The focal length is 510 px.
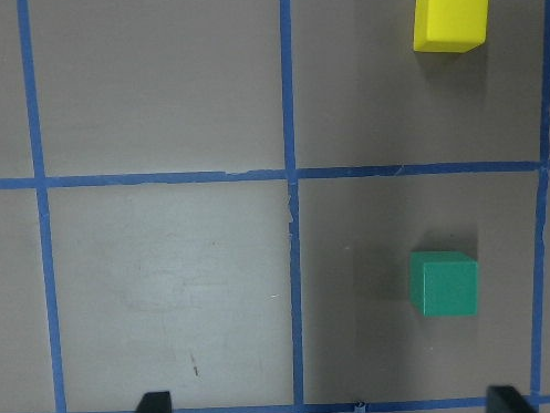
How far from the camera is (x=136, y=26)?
1.559ft

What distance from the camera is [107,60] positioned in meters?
0.479

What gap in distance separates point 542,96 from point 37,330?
21.14 inches

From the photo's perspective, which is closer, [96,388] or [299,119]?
[299,119]

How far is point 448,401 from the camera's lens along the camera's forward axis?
513 mm

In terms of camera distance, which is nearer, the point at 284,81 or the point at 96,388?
the point at 284,81

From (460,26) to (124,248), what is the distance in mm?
363

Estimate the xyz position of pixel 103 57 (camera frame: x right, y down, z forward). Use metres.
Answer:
(-0.158, -0.138, 0.479)

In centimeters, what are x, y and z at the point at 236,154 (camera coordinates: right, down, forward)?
(-3.7, -4.9, 48.8)

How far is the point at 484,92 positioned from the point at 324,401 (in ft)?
1.111

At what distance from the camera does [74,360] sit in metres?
0.513

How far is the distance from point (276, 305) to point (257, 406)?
108 millimetres

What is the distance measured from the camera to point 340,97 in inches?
18.92

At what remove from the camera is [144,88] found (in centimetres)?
48.2

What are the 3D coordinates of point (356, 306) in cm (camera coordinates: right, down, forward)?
(8.1, 9.8, 50.3)

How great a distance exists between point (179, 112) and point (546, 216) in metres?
0.365

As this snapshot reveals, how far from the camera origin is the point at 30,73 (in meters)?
0.481

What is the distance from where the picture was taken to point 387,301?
502 millimetres

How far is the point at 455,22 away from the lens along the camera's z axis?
42.5 centimetres

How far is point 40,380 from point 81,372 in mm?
42
